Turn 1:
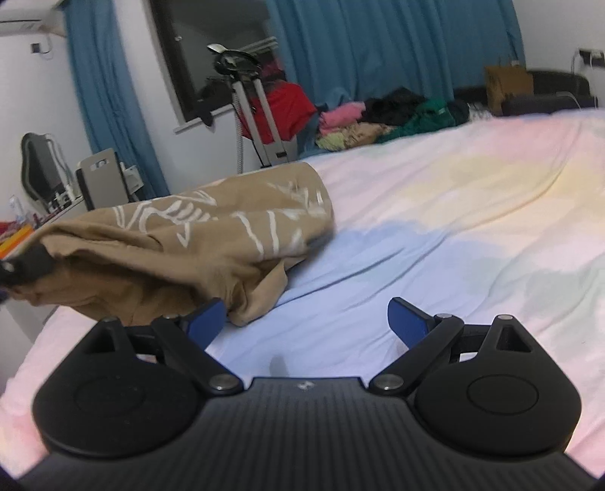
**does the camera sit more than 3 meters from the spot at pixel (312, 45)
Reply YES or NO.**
NO

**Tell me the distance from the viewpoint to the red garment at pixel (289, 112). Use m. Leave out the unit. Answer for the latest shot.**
1.250

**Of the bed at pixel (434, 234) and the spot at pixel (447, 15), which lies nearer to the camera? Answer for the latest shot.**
bed at pixel (434, 234)

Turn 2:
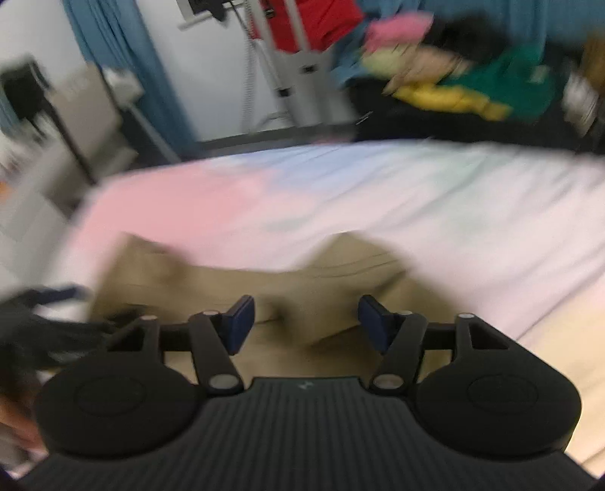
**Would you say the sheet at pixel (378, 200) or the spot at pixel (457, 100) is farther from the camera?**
spot at pixel (457, 100)

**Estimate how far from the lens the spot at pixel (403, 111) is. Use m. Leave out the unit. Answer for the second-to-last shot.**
1.175

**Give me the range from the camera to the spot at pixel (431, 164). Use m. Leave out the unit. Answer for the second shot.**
0.303

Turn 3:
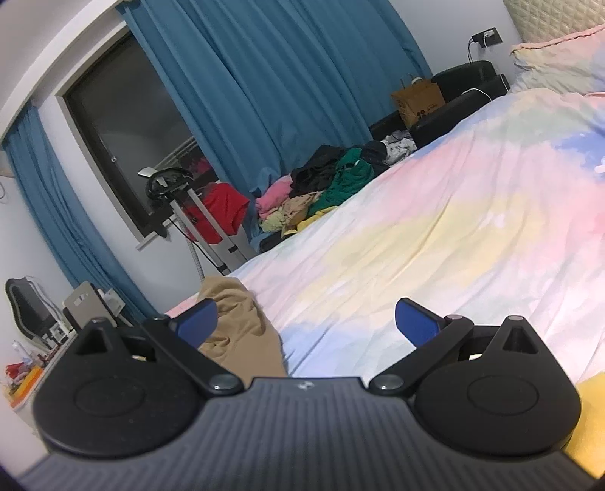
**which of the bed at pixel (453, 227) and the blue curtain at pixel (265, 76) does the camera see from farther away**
blue curtain

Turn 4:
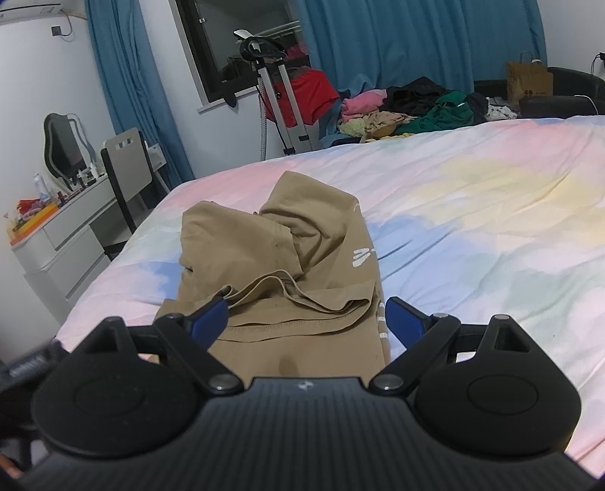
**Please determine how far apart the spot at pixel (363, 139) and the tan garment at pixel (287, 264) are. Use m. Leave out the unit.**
1.081

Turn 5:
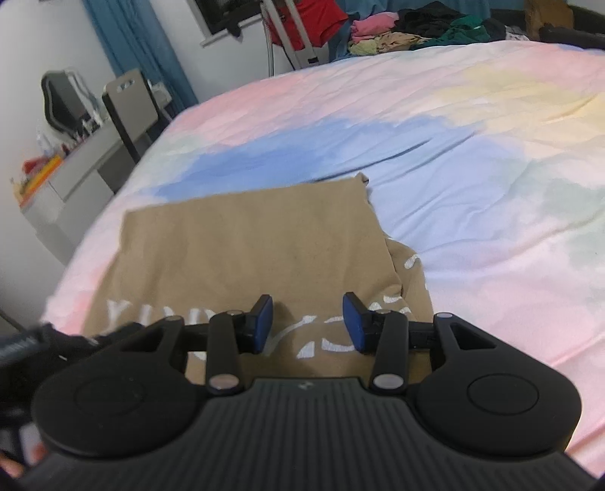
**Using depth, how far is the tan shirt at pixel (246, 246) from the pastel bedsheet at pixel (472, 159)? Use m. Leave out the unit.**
0.234

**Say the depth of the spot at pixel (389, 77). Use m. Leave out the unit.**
0.432

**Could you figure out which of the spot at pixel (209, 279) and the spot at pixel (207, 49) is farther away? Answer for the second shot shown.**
spot at pixel (207, 49)

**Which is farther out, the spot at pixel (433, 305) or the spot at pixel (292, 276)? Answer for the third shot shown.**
spot at pixel (292, 276)

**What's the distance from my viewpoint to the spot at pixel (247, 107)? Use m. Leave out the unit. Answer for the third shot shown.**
1.520

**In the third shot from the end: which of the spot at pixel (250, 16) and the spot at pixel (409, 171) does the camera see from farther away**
spot at pixel (250, 16)

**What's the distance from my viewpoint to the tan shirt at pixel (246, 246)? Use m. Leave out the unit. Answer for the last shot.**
0.190

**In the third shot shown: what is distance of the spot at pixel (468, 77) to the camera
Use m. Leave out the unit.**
1.174

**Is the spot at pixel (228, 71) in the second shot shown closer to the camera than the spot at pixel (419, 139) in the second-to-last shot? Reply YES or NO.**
NO

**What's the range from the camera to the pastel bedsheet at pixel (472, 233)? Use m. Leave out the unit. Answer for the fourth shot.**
0.315

